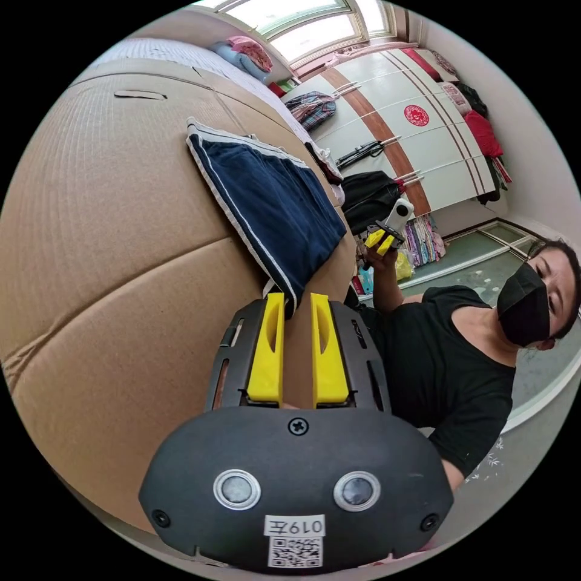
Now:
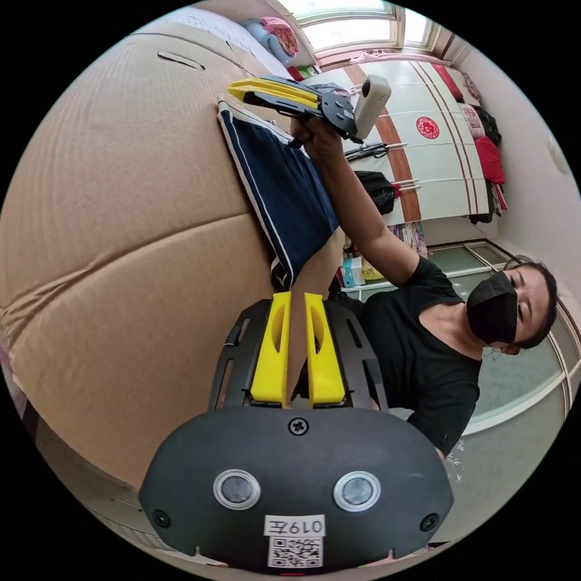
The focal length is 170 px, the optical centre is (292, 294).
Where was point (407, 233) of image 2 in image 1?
[419, 227]
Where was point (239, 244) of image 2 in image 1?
[225, 269]
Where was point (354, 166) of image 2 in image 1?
[353, 169]
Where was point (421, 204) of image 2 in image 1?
[427, 195]
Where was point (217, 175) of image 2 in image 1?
[194, 202]
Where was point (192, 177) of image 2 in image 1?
[166, 209]
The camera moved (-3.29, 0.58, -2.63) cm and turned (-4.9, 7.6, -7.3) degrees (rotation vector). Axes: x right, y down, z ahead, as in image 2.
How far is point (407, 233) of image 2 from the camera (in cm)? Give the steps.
In image 1: (419, 227)
Lens distortion: too large to triangulate
Depth ≈ 220.6 cm
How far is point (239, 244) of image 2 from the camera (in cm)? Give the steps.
In image 1: (225, 269)
Lens distortion: small
Without the rotation = (225, 269) rotated by (4.9, -7.6, 7.3) degrees = (201, 241)
Disparity in x = 201 - 239 = -38 px
Pixels from centre = 201 - 292 = -91 px
Depth = (focal length · move right - pixels from centre · move ahead) / disparity = (170 · (-3.29) - (-91) · (-2.63)) / (-38) = (-559.3 - 239.33) / (-38) = -798.63 / (-38) = 21.0 cm
